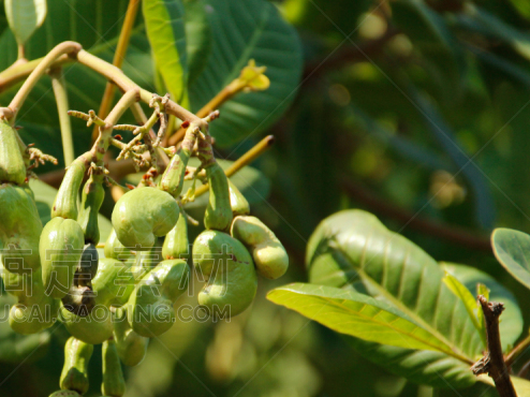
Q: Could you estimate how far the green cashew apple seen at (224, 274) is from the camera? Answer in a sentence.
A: The green cashew apple seen at (224, 274) appears at a camera distance of 43.9 centimeters.
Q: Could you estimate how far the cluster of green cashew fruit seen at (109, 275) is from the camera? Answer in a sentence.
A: The cluster of green cashew fruit seen at (109, 275) appears at a camera distance of 44.1 centimeters.
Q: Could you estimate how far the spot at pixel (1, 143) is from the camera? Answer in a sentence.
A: The spot at pixel (1, 143) appears at a camera distance of 43.9 centimeters.
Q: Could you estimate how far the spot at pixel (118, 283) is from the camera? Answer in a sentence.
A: The spot at pixel (118, 283) appears at a camera distance of 44.2 centimeters.
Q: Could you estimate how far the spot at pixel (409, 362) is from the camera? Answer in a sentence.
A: The spot at pixel (409, 362) appears at a camera distance of 56.0 centimeters.
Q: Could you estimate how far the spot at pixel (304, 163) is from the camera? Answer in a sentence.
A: The spot at pixel (304, 163) appears at a camera distance of 77.2 centimeters.
